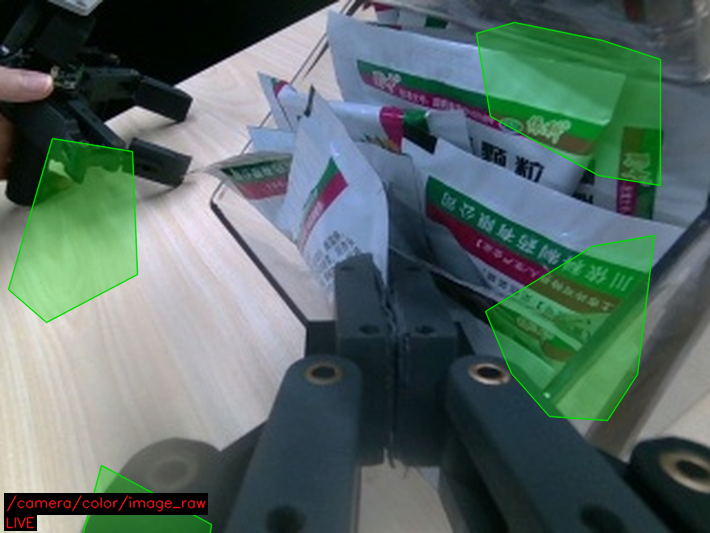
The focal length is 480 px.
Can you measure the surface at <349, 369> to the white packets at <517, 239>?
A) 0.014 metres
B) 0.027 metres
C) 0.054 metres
C) 0.054 metres
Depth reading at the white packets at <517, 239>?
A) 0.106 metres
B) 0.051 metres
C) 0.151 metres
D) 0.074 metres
A) 0.106 metres
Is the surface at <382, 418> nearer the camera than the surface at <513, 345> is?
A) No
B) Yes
B) Yes
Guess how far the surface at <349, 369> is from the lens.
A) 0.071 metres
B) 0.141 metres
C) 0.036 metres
A) 0.071 metres
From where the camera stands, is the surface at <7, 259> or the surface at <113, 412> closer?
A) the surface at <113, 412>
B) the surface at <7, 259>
A) the surface at <113, 412>
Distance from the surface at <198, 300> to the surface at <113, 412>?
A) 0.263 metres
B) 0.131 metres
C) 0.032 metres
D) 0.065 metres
D) 0.065 metres
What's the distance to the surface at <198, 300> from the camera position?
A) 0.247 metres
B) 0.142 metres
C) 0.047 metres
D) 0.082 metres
A) 0.247 metres
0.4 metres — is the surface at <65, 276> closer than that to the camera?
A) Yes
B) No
A) Yes
